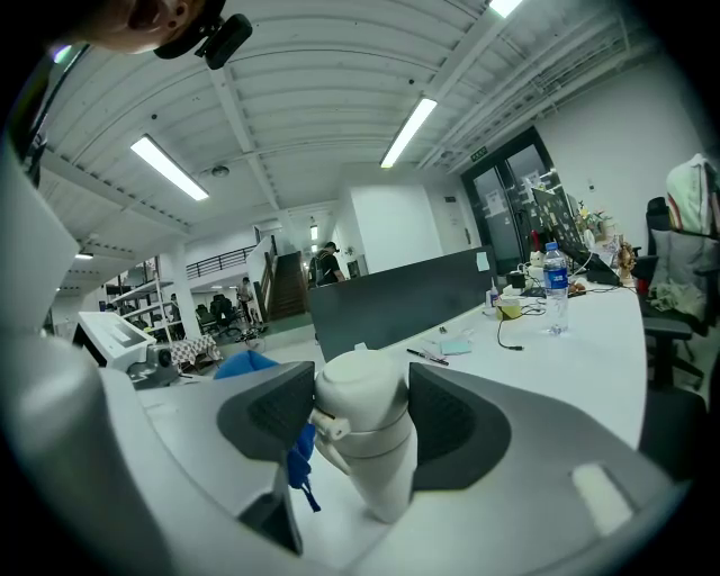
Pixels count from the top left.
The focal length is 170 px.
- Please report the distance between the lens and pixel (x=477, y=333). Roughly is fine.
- ~46cm
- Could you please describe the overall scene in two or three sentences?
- This is a fisheye view of a bright indoor workspace with a white ceiling, long strip lights and a white desk with a dark divider panel. A clear plastic bottle with a blue label, cables and other small items are on the desk, and an office chair stands off to the right. In the background there are shelves, a staircase and a few people.
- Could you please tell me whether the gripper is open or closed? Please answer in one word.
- Open
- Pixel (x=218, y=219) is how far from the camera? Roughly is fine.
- ~286cm
